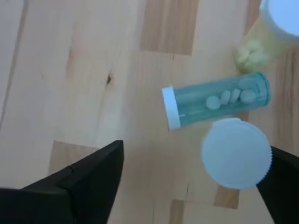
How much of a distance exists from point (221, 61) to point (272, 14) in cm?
5.9

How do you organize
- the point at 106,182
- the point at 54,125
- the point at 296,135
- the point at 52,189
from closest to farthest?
the point at 52,189, the point at 106,182, the point at 296,135, the point at 54,125

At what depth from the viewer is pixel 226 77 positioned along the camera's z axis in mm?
134

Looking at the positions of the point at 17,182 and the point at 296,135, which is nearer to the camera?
the point at 296,135

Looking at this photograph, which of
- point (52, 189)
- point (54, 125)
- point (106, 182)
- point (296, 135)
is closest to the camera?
point (52, 189)

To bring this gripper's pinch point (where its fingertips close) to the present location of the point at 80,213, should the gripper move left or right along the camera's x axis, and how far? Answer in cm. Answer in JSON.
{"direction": "left", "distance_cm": 4.1}

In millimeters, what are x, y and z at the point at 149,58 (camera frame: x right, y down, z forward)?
(0, -38, 145)

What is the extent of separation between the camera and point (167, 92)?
117 mm

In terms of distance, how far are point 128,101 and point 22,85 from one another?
3.23 inches

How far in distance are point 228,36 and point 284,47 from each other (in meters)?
0.05

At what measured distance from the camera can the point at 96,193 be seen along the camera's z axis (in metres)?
0.07

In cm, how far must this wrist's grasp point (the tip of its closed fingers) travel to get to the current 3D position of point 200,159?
3.1

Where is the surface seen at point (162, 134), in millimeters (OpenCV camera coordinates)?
(9, 16, 139)

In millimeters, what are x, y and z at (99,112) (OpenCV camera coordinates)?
(-35, 0, 147)

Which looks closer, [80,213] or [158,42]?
[80,213]

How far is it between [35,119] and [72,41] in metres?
0.06

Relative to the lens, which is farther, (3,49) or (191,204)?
(3,49)

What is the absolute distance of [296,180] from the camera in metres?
0.07

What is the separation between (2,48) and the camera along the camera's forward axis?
163mm

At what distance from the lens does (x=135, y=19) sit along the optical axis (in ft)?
0.49

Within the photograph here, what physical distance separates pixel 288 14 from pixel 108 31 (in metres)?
0.12

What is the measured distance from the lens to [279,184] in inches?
2.94

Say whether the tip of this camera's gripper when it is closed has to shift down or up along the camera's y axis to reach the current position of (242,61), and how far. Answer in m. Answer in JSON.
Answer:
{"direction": "up", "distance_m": 0.053}

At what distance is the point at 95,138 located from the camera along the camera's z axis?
146 millimetres

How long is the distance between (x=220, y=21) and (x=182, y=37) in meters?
0.03

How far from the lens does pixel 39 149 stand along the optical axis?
151mm

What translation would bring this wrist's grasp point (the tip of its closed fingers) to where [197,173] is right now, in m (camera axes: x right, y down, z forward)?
(0.013, 0.021, 0.025)
